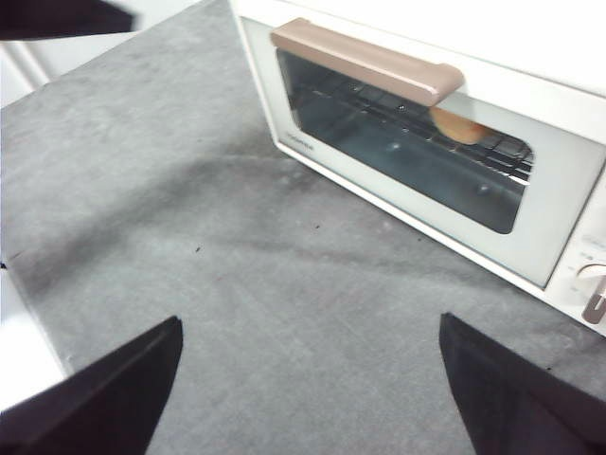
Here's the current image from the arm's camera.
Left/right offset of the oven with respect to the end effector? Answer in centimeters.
right by 15.1

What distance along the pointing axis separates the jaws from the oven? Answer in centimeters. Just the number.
28.0

